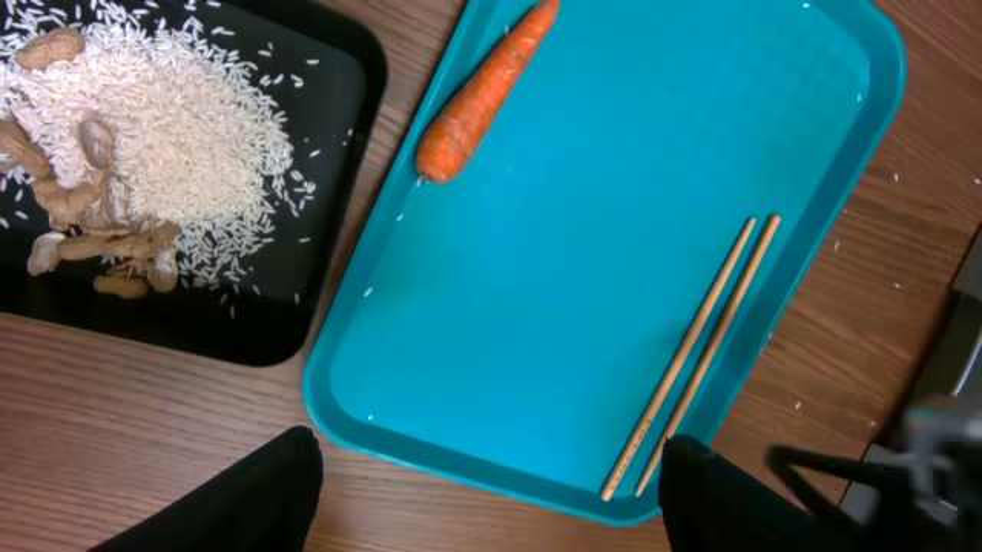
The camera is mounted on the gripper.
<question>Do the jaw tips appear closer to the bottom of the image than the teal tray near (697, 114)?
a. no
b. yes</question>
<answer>b. yes</answer>
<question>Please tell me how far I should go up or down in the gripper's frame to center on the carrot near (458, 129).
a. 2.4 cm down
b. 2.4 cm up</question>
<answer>b. 2.4 cm up</answer>
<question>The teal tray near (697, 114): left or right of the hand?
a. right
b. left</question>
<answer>a. right</answer>
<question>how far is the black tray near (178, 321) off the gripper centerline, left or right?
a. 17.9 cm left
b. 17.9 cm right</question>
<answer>a. 17.9 cm left</answer>
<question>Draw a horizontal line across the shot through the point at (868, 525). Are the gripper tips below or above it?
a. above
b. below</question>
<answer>a. above</answer>
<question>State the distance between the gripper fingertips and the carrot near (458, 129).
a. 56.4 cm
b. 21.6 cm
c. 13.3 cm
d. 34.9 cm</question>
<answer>b. 21.6 cm</answer>
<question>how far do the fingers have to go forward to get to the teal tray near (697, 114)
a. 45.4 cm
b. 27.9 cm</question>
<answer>b. 27.9 cm</answer>
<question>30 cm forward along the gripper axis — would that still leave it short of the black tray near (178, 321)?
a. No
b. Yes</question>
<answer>a. No</answer>
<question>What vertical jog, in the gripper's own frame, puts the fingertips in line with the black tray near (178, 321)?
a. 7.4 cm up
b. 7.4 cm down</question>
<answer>b. 7.4 cm down</answer>
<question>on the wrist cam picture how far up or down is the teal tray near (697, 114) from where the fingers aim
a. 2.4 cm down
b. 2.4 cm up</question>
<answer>b. 2.4 cm up</answer>
